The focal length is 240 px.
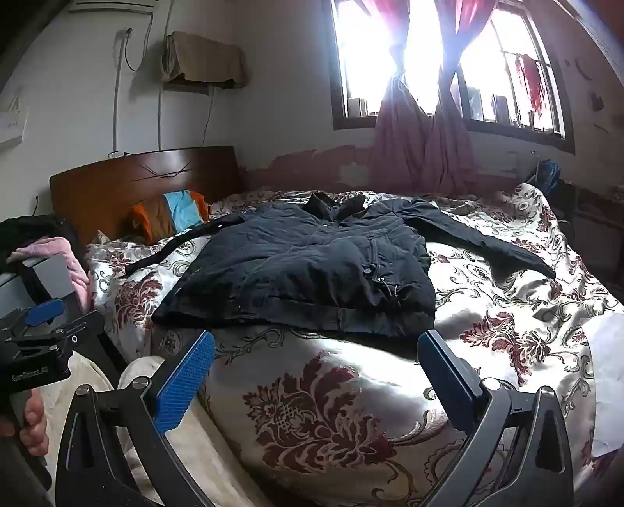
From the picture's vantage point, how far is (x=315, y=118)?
150.3 cm

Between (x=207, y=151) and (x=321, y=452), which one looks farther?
(x=207, y=151)

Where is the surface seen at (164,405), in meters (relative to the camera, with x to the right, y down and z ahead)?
(-0.049, 0.047, 0.057)

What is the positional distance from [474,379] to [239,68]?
85.55 inches

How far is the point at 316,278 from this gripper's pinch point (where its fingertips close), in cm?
16.6

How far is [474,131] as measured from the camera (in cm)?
106.8

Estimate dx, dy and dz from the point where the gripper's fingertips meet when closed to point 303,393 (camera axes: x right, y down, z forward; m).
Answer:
(-0.012, 0.081, 0.064)

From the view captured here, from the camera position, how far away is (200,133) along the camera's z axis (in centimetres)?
146.6

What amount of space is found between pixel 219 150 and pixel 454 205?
5.389 ft

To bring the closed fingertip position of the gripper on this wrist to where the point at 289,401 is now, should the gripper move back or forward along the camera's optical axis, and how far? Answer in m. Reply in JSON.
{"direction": "forward", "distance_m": 0.061}

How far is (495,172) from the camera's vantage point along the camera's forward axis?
108.8 centimetres

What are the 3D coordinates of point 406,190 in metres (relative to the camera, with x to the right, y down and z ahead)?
(0.559, -0.438, 1.362)

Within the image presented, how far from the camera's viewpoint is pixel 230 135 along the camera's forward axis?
1.717 metres

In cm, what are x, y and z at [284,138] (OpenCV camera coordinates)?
(-23.8, -94.6, 166.5)

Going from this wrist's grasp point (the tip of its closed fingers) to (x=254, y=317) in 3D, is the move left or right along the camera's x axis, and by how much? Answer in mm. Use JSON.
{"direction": "left", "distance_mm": 72}

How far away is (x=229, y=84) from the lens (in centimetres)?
147.9

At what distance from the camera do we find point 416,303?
0.869 feet

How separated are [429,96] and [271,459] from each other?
1766 mm

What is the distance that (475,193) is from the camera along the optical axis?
46.36 inches

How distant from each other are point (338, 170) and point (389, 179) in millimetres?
369

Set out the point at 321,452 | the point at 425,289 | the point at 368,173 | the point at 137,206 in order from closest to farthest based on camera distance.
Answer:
the point at 321,452, the point at 425,289, the point at 137,206, the point at 368,173

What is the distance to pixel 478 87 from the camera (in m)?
0.964

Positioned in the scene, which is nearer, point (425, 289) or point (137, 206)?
point (425, 289)

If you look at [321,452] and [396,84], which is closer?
[321,452]

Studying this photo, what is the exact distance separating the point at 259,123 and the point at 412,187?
4.304ft

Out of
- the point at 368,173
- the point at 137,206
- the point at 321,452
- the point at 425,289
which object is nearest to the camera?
the point at 321,452

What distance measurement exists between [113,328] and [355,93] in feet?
5.686
